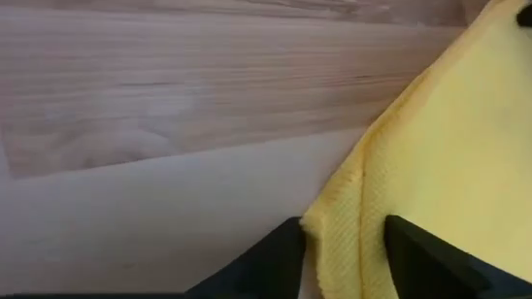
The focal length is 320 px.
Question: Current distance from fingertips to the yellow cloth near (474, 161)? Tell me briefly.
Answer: My estimate: 7.7 cm.

